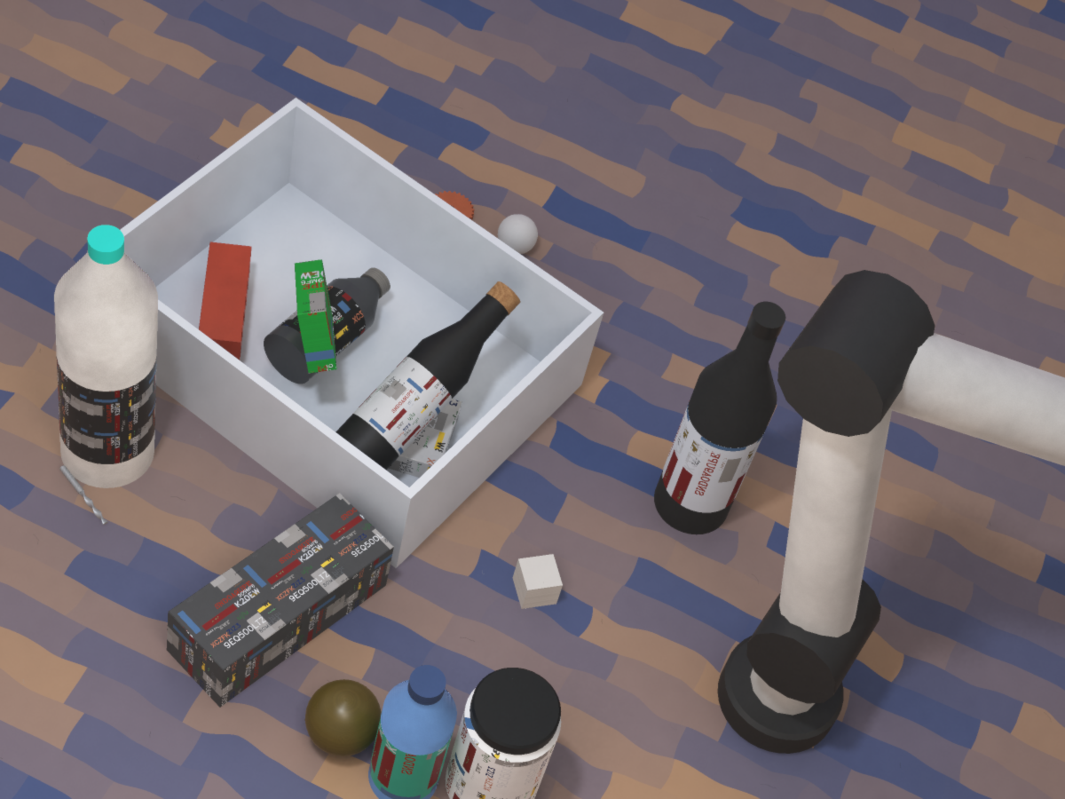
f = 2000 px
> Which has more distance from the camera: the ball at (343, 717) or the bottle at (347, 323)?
bottle
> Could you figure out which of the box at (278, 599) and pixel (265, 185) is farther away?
pixel (265, 185)
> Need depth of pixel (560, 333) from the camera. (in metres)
2.01
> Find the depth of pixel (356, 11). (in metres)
2.33
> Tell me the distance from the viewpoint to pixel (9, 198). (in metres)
2.08
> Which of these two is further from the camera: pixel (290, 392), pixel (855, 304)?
pixel (290, 392)
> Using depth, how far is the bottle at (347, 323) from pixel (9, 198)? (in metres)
0.39
